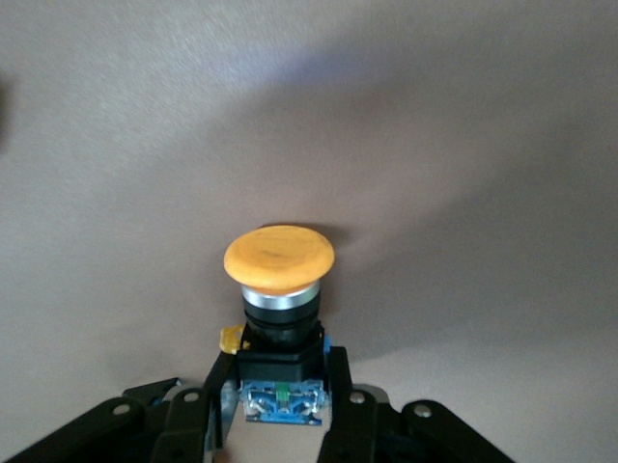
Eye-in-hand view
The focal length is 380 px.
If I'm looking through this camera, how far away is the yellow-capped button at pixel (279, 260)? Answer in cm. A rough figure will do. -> Its depth is about 13 centimetres.
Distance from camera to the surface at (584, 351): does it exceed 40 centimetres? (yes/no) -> No
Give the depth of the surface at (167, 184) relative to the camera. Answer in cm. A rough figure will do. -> It's 15 centimetres away.
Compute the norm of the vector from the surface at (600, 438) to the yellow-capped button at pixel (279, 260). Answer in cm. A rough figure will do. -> About 19 centimetres.
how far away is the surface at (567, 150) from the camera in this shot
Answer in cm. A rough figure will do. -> It's roughly 13 centimetres from the lens.
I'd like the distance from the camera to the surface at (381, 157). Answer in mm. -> I'd say 136 millimetres.
